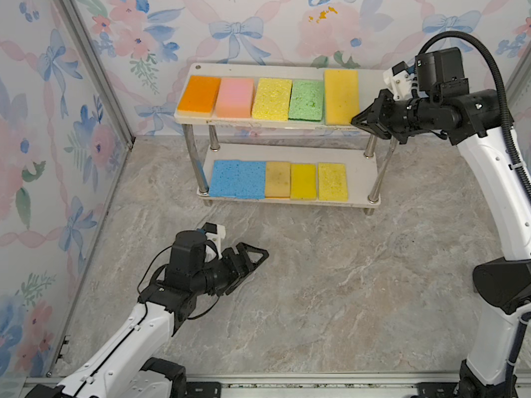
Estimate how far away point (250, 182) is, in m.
1.018
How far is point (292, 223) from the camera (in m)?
1.029
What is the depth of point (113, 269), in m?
0.942
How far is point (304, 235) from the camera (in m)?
1.006
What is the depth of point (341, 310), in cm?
87.6
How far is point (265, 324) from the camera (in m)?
0.857
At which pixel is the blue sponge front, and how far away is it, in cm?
(252, 172), 104.3 cm
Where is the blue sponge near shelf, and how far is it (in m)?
(231, 178), 1.028 m
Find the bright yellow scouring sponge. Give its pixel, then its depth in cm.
(304, 178), 102.6 cm
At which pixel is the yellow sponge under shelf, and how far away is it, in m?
(333, 177), 1.035 m
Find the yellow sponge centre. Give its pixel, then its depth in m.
(277, 173), 1.029 m
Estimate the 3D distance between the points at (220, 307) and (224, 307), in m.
0.009
